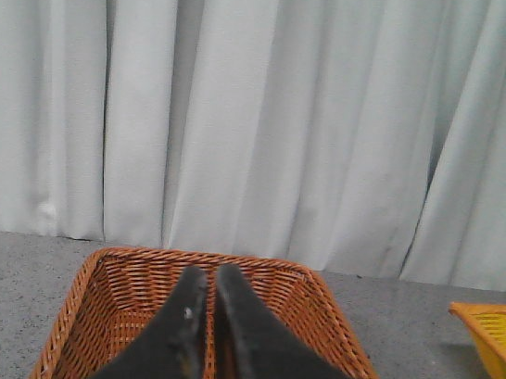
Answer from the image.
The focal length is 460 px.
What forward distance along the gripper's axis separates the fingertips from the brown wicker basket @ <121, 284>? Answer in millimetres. 319 millimetres
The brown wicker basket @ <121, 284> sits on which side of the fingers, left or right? left
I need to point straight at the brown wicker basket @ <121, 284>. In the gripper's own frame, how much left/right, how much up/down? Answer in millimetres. 88 millimetres left, then 189 millimetres down
